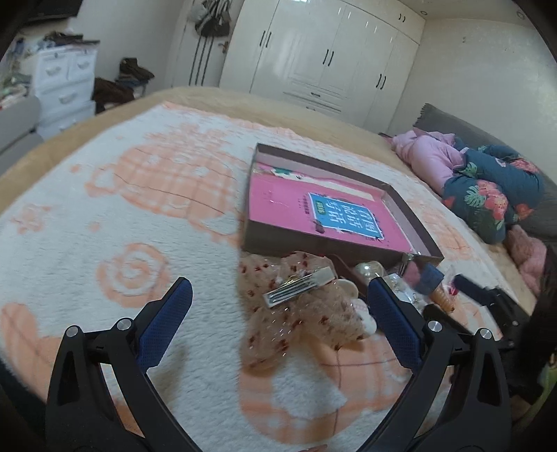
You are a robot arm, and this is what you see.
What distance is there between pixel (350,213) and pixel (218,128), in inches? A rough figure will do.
Approximately 15 in.

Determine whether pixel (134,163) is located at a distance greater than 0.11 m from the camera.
Yes.

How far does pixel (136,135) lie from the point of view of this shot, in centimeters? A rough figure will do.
34 cm.

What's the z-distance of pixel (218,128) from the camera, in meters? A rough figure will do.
I'd say 0.49 m.

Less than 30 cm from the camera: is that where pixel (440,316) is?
Yes.

